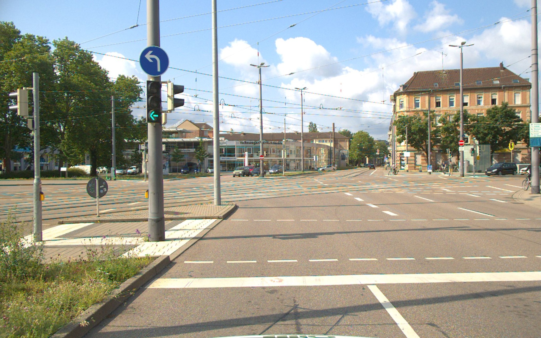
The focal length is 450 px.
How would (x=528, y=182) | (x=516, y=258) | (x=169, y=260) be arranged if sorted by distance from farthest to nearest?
(x=528, y=182) > (x=516, y=258) > (x=169, y=260)

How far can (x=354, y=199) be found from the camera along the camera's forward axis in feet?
70.7

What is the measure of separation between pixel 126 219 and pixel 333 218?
6.10 m

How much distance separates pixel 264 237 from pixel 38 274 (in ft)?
16.6

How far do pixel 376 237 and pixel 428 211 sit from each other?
707 cm

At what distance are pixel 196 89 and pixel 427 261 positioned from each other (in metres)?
21.5

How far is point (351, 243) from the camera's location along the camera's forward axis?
9327mm

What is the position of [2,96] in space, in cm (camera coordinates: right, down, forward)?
(-3448, -840, 5767)

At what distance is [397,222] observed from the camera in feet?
43.4

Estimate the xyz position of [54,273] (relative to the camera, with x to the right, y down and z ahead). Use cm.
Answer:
(-302, 140, 622)

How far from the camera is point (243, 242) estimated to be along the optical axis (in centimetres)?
940

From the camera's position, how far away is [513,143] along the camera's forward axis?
2781 inches

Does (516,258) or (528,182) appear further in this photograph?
(528,182)

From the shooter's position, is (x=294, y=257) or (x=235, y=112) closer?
(x=294, y=257)

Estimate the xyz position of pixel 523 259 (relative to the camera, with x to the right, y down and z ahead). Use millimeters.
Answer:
(4310, 1543, 7889)

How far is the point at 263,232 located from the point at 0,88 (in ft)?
197

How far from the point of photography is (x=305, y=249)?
342 inches

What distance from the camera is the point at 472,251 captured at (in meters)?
8.57

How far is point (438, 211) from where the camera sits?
16.5 m

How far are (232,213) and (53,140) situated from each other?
57616 millimetres

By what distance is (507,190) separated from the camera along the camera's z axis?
27613 millimetres

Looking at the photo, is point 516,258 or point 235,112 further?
point 235,112

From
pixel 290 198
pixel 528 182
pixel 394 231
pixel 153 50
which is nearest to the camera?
pixel 153 50
